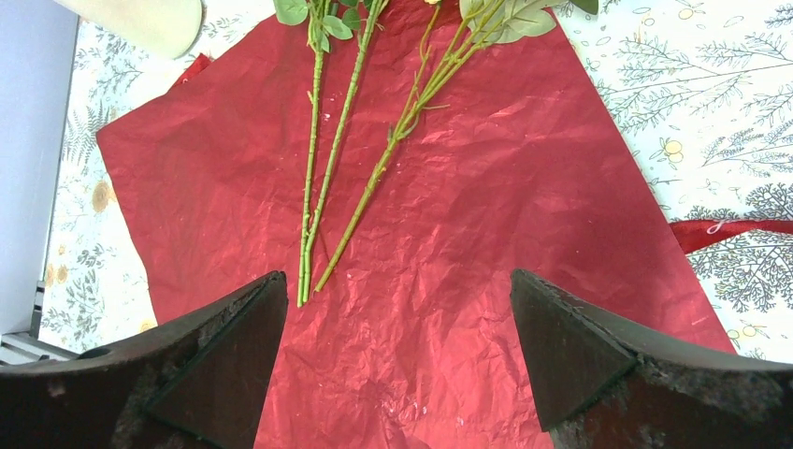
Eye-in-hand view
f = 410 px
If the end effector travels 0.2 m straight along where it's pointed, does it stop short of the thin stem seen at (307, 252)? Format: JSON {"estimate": false}
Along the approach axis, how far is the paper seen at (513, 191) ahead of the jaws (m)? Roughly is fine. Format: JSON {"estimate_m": 0.15}
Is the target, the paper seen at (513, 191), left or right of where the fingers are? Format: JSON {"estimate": "right"}
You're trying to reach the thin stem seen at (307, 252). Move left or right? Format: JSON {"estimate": "left"}
